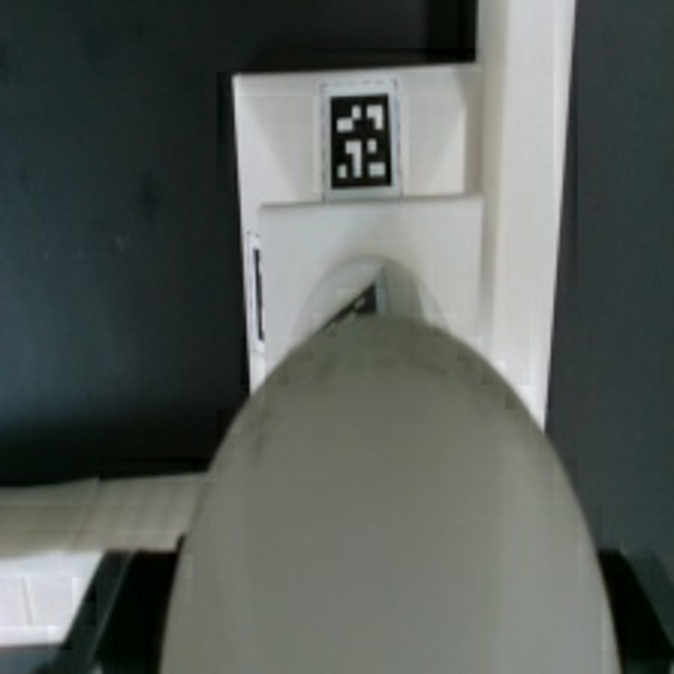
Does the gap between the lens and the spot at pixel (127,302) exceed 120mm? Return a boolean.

true

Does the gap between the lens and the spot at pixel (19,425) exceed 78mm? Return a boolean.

true

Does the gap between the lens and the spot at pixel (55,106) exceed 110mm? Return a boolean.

true

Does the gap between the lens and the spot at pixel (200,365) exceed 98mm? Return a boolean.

true

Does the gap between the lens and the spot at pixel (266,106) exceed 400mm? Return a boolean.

false

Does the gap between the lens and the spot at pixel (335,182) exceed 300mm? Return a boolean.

false

